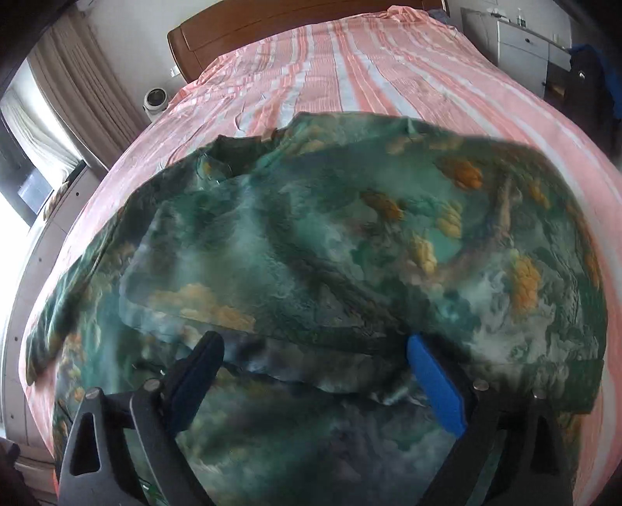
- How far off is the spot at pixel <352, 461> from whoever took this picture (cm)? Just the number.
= 7.6
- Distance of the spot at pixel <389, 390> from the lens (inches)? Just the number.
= 3.7
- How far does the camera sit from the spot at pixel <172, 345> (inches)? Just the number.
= 5.6
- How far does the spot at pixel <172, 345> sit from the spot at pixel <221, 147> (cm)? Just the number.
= 25.0
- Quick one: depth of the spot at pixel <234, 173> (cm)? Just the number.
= 24.3
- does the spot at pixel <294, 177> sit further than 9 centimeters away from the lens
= Yes
